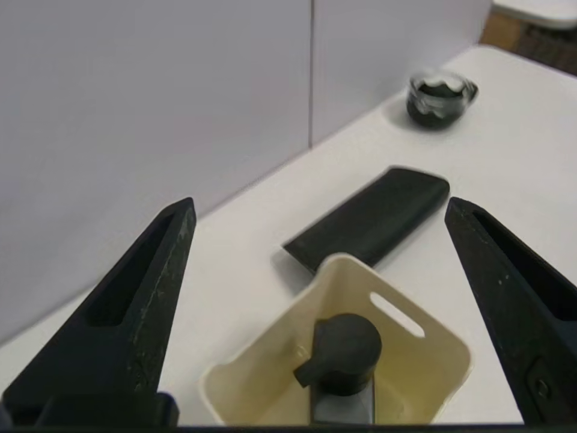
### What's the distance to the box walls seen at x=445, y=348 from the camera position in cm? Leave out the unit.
22.1

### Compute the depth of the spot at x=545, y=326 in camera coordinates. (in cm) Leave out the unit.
7.8

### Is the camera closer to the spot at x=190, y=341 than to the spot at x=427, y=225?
Yes.

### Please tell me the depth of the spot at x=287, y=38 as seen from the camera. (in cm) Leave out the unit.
37.5

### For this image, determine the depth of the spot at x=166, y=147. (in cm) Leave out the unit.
35.2

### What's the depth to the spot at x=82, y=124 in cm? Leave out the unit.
28.6

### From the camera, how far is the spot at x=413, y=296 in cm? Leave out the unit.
36.2

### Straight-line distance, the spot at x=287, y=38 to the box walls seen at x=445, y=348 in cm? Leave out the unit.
30.6

